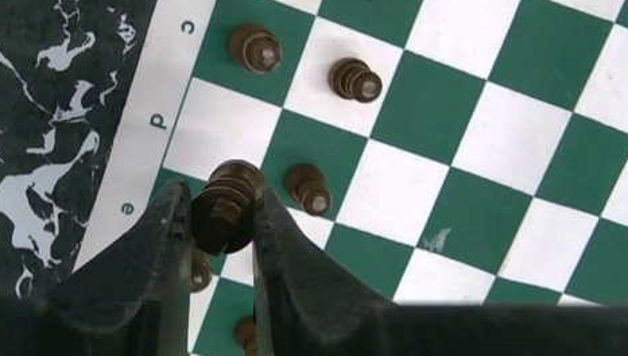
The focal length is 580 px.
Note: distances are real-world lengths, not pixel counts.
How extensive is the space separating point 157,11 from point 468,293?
0.175 m

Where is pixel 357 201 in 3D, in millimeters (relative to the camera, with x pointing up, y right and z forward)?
(-9, 17, 242)

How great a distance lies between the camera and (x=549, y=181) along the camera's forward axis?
258 mm

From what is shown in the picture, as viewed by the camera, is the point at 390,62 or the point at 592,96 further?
the point at 592,96

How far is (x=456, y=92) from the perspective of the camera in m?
0.237

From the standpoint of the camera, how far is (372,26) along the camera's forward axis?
8.75 inches

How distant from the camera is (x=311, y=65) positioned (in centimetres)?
22.2

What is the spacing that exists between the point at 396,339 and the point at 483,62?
0.217 meters

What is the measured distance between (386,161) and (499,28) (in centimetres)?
6.7

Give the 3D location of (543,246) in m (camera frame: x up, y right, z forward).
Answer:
(-0.028, 0.096, 0.267)

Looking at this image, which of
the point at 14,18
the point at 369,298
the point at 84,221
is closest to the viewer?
the point at 369,298

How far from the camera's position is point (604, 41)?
24.4 cm

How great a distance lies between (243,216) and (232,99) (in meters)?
0.092

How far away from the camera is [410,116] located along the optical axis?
23.6 centimetres

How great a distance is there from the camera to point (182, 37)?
0.683 feet

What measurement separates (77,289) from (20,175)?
15.5 centimetres

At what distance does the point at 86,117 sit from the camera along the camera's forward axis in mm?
211

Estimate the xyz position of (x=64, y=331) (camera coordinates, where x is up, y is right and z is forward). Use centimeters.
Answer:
(-1.1, -1.7, 3.9)

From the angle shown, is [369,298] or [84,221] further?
[84,221]

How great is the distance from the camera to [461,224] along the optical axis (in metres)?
0.255

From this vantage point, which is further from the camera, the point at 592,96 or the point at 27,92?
the point at 592,96

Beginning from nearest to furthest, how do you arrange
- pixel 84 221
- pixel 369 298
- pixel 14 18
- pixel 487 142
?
pixel 369 298 < pixel 14 18 < pixel 84 221 < pixel 487 142

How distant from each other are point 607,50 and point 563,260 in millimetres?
90
